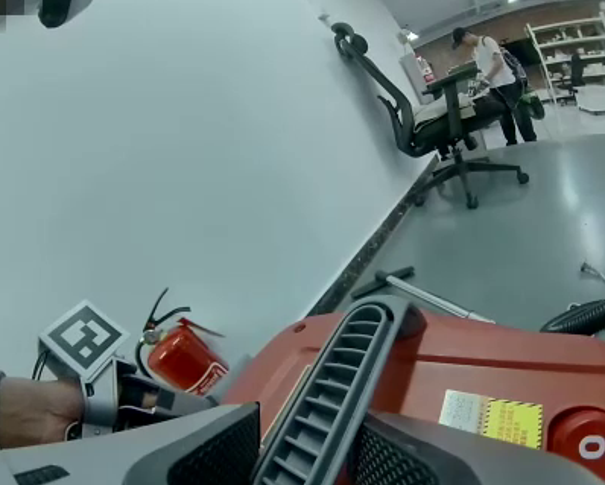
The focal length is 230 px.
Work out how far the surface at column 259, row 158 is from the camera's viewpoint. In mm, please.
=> Looks like 766mm.
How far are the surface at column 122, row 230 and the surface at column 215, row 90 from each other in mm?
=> Around 526mm.
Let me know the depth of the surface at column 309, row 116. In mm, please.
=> About 948mm from the camera.
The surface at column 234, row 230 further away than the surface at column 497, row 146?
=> No.
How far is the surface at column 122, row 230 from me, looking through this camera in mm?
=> Approximately 486mm.
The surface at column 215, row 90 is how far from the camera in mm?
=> Roughly 690mm.
